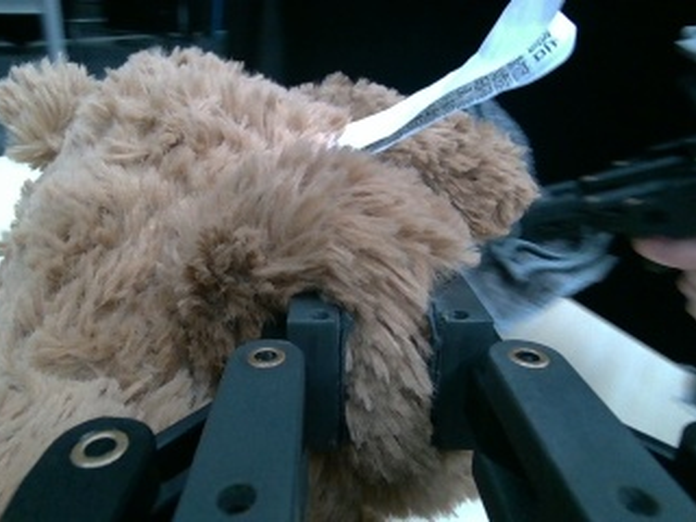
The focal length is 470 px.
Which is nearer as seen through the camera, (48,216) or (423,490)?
(423,490)

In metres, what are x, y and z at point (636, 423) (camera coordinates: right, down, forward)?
(0.204, 0.115, 0.341)

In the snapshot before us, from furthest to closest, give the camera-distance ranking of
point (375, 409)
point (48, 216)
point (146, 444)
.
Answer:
point (48, 216)
point (375, 409)
point (146, 444)

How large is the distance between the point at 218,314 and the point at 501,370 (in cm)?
5.3

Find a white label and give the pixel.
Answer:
(477, 66)

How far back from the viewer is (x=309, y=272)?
0.088 metres

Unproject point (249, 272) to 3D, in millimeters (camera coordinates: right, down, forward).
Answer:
(-19, 2, 90)

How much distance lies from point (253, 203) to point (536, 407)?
0.198ft

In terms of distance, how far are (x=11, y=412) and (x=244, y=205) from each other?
0.056m

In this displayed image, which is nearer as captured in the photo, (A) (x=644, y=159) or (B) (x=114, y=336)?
(B) (x=114, y=336)

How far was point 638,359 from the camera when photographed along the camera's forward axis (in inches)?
15.56

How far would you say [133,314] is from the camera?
94 mm

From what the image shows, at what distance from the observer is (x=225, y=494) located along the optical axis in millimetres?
50

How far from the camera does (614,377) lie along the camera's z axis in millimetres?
372

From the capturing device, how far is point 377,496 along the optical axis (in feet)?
0.284

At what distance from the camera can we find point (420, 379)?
0.084m

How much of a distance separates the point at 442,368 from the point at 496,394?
1.3cm

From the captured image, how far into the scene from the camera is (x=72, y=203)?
0.113 metres
